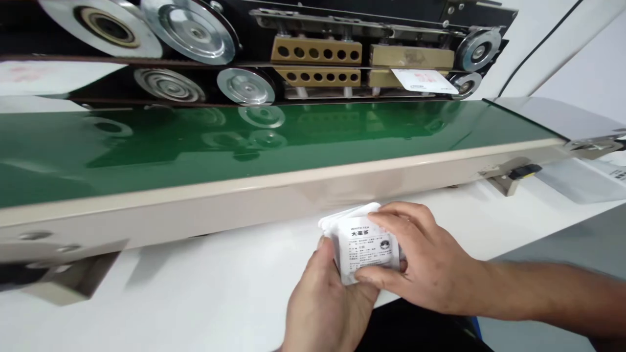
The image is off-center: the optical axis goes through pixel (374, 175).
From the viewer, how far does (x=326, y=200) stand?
191 millimetres

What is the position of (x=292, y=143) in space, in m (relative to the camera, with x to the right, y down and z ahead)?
(-0.131, -0.069, 0.250)

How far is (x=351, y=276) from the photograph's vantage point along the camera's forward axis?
0.524ft

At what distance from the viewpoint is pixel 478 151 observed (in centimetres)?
16.2

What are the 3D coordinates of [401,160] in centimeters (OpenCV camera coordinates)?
(2.5, -1.9, 14.4)

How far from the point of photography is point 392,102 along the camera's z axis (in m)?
0.241

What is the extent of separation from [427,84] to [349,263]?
264mm

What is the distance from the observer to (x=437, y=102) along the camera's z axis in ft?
0.864

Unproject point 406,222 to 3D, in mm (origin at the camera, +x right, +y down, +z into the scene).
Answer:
(29, 55, 139)

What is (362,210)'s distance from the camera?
6.85 inches

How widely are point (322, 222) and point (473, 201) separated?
268mm

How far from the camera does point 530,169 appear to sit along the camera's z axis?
0.722ft

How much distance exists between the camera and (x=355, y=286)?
16.2 cm

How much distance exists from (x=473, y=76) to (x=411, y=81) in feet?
0.454

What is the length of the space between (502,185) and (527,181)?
5.00 inches

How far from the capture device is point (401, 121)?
266 mm

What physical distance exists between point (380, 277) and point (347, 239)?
0.180 feet
